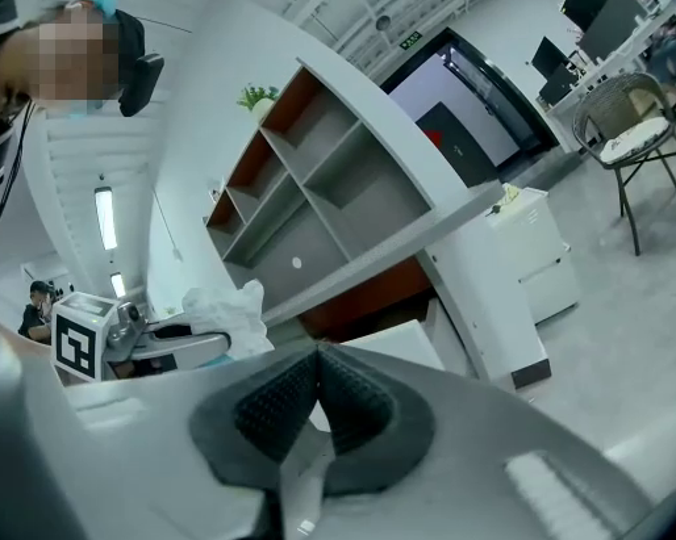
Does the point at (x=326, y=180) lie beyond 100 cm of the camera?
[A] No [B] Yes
[A] No
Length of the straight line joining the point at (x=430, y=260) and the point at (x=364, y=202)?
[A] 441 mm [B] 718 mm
[A] 441 mm
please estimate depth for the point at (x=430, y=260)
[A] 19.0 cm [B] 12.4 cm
[A] 19.0 cm
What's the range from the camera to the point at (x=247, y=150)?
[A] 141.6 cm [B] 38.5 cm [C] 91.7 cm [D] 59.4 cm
[D] 59.4 cm
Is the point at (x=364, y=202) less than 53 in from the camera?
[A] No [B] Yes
[B] Yes
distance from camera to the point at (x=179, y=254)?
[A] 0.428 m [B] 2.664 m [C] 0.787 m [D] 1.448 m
[D] 1.448 m
